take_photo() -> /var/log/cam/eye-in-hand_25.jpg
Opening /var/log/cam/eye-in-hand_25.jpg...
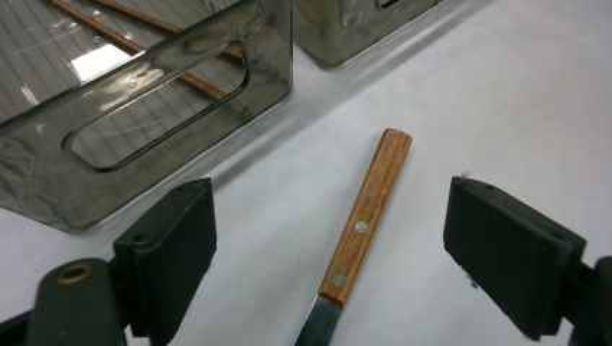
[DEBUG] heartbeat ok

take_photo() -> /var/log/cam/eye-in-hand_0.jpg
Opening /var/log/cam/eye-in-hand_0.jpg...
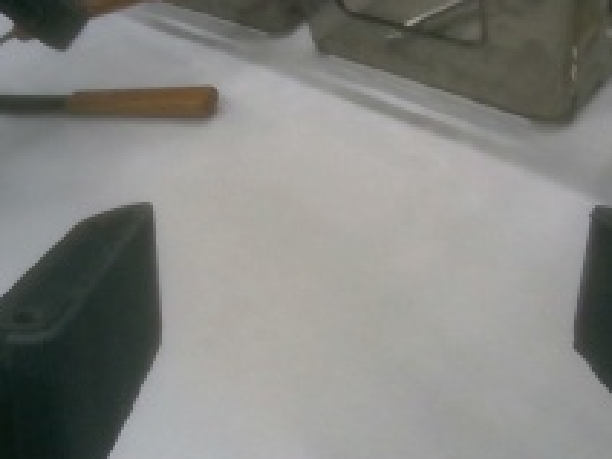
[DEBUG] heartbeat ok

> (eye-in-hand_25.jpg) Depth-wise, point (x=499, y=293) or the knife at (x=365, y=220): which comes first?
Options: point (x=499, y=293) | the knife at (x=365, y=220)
point (x=499, y=293)
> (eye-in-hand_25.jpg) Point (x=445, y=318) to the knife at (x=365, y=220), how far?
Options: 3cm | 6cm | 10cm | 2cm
6cm
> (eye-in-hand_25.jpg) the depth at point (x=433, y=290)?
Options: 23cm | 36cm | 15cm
15cm
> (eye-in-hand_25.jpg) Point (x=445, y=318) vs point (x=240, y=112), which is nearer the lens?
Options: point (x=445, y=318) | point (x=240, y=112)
point (x=445, y=318)
